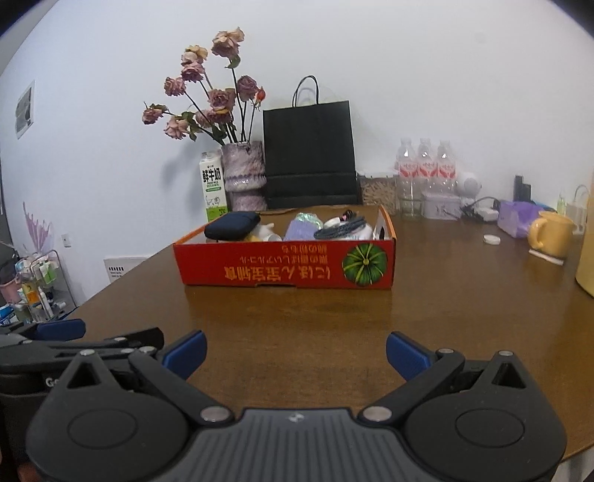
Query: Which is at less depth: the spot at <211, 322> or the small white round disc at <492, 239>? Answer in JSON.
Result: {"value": "spot at <211, 322>"}
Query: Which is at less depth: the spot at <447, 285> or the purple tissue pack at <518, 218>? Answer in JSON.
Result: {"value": "spot at <447, 285>"}
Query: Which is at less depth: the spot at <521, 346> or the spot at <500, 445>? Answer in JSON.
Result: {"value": "spot at <500, 445>"}
